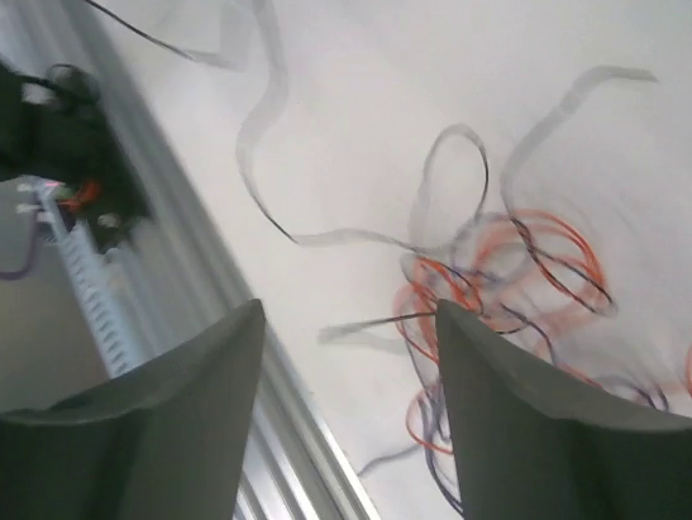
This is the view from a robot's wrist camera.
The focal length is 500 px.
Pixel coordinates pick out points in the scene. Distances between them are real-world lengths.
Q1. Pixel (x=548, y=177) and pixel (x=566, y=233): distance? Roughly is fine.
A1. around 35 mm

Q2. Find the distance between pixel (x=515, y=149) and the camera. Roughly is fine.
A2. around 300 mm

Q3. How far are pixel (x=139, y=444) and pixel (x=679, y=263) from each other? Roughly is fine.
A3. around 278 mm

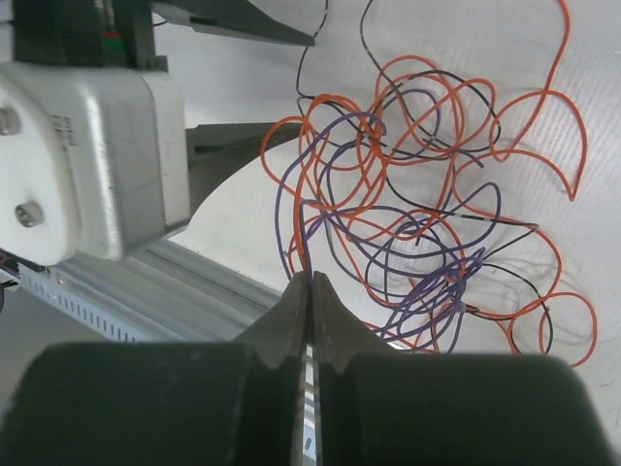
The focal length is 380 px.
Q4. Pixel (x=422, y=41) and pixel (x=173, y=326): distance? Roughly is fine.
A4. around 348 mm

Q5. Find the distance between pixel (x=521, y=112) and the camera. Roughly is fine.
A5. around 230 mm

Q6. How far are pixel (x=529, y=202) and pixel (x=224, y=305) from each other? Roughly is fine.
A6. around 269 mm

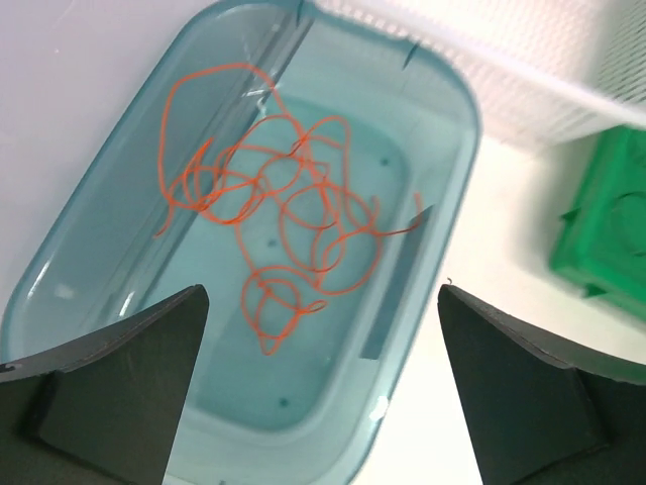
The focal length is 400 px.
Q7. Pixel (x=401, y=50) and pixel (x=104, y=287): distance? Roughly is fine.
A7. around 304 mm

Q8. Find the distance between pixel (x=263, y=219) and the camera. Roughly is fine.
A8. around 361 mm

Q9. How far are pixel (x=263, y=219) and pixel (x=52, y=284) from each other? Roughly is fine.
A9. around 168 mm

